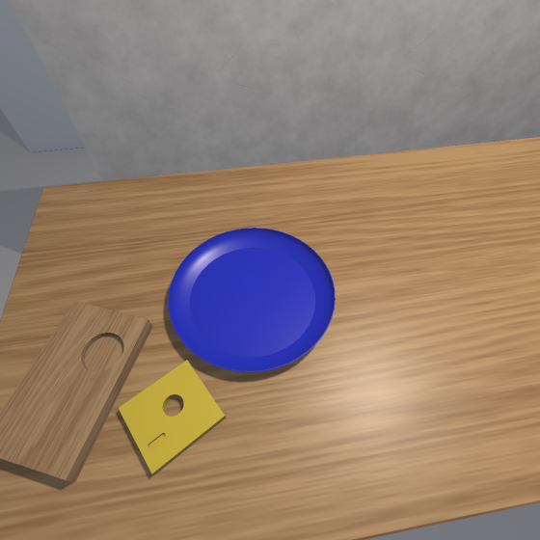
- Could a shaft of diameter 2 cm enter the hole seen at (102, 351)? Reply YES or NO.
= YES
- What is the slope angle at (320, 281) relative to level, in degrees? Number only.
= 28
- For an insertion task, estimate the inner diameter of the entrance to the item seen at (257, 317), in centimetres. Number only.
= 20
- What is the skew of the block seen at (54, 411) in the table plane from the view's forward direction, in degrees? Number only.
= 14
